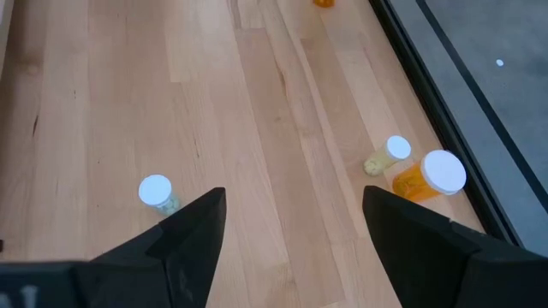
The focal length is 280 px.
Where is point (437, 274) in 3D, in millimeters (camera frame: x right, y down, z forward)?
(42, 31, 70)

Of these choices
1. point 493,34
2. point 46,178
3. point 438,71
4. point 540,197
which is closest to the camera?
point 46,178

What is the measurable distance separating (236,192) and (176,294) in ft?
0.80

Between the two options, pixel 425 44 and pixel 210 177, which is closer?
pixel 210 177

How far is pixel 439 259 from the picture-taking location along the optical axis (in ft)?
0.23

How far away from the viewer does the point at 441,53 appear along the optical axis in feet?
5.70

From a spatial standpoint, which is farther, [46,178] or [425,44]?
[425,44]

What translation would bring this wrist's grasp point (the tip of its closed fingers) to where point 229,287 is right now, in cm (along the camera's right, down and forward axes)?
(-5.5, 11.3, 15.8)

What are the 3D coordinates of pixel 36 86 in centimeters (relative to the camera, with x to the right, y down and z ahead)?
(-27.9, -7.7, 31.8)

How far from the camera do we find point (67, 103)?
12.42 inches

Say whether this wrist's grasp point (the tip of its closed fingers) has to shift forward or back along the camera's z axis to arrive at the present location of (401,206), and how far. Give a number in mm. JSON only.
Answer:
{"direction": "back", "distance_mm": 23}

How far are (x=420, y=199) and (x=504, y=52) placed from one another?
219.4 centimetres

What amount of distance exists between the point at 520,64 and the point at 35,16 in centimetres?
247.2

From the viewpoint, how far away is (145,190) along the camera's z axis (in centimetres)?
23.1

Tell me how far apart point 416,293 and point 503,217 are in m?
0.34

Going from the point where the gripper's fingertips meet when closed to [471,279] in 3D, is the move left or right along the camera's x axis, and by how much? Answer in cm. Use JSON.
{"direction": "right", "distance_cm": 3.3}

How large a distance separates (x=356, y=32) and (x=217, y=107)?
26.0 centimetres

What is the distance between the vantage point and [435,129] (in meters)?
0.38

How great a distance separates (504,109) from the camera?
163.2 cm

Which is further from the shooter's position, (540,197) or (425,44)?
(425,44)

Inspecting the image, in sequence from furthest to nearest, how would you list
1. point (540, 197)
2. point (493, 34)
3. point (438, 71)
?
point (493, 34)
point (438, 71)
point (540, 197)

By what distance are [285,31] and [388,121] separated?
0.658 ft

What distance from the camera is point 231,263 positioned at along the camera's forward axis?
276mm

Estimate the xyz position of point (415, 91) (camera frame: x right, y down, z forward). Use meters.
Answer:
(0.208, -0.091, 0.404)

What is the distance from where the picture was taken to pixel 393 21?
1.425 ft

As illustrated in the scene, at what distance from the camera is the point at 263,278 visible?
0.28 meters

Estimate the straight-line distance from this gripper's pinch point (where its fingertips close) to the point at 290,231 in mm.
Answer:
200
